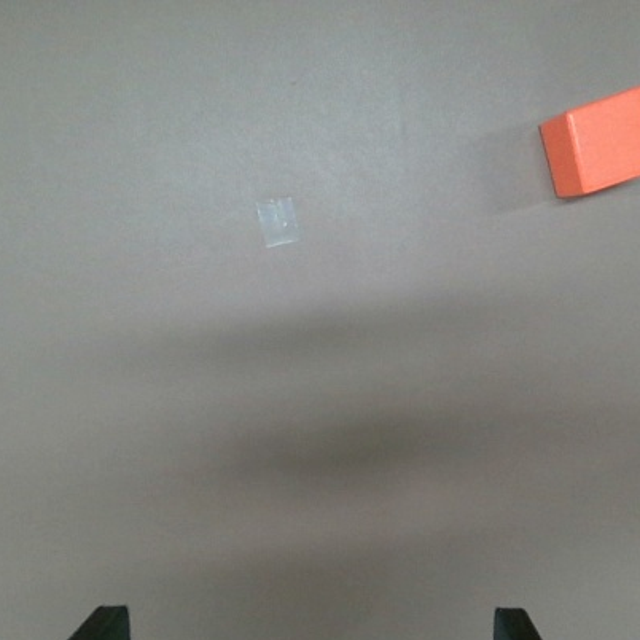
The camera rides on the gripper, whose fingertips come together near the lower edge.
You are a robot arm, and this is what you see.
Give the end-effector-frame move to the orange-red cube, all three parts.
16.1 cm right; 19.1 cm up; 22.0 cm forward

